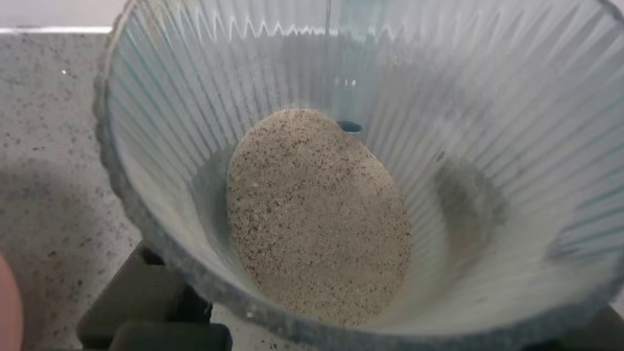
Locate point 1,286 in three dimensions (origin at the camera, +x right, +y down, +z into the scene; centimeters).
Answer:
(-12.2, 4.4, 13.0)

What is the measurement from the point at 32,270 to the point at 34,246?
1.4cm

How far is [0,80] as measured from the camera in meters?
0.23

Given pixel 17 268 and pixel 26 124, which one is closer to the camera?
pixel 17 268

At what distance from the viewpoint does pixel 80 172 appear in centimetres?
21.0

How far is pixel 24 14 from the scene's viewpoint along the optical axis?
0.24 meters

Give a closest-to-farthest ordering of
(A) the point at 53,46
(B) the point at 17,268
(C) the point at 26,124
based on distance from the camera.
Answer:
(B) the point at 17,268 < (C) the point at 26,124 < (A) the point at 53,46

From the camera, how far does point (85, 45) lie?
0.25m

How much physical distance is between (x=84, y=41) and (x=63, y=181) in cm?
11.9

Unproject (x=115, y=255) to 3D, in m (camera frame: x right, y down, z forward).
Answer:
(-0.112, 0.045, 0.189)

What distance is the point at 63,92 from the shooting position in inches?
9.27

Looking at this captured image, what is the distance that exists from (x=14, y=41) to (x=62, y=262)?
183 millimetres

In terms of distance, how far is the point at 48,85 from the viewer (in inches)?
9.33

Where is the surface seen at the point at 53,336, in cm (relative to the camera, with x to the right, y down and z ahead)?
(-13.2, 8.2, 16.8)

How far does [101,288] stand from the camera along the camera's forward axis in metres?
0.18

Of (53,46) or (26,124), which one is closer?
(26,124)

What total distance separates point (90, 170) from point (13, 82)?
98 millimetres

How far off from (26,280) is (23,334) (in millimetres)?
28

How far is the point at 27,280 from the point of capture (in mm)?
179

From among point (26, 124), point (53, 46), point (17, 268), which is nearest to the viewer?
point (17, 268)

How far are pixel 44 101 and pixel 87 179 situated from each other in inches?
2.88

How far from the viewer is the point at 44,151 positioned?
21.4 centimetres
